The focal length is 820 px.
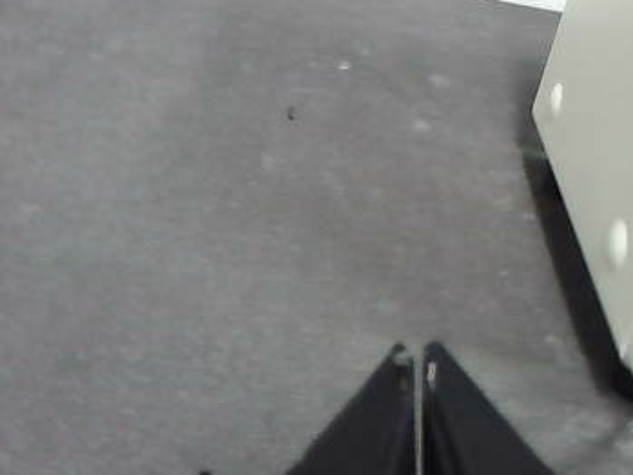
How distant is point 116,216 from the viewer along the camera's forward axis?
14.35 inches

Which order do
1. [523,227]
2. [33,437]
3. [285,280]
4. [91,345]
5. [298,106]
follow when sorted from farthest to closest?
[298,106] > [523,227] > [285,280] > [91,345] > [33,437]

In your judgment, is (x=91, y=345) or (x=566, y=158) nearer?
(x=91, y=345)

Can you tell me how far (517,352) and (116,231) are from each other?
17.2 cm

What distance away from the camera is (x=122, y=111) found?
43.9cm

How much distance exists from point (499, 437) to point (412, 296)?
0.257 m

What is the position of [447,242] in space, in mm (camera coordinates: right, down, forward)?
(61, 2, 382)

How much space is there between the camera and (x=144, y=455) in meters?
0.266

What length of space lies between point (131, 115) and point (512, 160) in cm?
20.7

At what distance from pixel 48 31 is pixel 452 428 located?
46.9cm

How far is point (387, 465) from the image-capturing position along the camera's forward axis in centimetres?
8.6

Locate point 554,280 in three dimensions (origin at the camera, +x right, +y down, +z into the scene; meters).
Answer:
(0.108, 0.020, 0.369)

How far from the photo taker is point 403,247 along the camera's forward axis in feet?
1.226

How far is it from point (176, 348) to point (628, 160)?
7.12 inches

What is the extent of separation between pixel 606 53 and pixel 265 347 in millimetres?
188

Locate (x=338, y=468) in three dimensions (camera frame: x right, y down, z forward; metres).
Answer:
(0.002, 0.023, 0.087)

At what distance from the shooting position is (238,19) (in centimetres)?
56.8

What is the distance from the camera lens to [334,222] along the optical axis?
0.383m

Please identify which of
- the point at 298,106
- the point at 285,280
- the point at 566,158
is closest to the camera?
the point at 285,280

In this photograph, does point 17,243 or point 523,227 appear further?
point 523,227

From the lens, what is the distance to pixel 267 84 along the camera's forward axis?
49.1 centimetres

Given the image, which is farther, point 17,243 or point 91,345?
point 17,243

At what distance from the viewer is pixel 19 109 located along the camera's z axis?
426 millimetres
